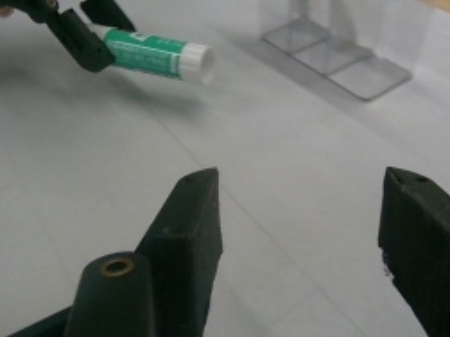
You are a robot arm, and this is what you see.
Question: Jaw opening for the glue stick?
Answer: 2.4cm.

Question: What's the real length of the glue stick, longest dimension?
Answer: 6.9cm.

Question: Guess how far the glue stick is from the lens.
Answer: 24.9cm.

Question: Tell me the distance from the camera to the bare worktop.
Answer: 23.1cm.

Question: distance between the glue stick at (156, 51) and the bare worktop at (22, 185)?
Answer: 11.6cm.

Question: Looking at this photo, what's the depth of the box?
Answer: 27.8cm.

